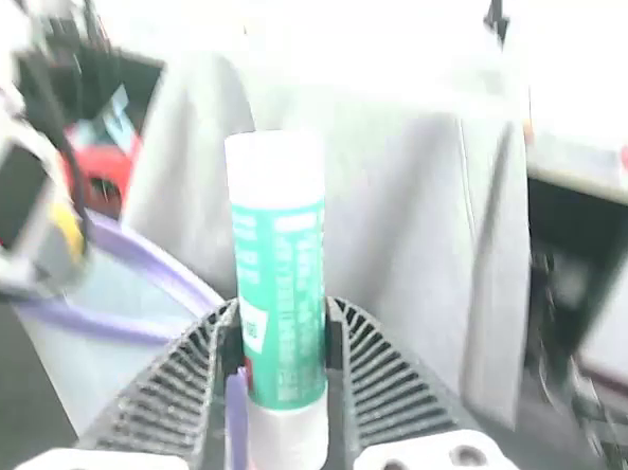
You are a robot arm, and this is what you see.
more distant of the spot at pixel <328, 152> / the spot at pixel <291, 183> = the spot at pixel <328, 152>
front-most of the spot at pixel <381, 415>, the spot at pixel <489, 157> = the spot at pixel <381, 415>
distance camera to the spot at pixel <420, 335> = 0.609 m
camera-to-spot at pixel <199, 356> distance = 0.104 m
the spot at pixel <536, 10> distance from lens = 1.528 m
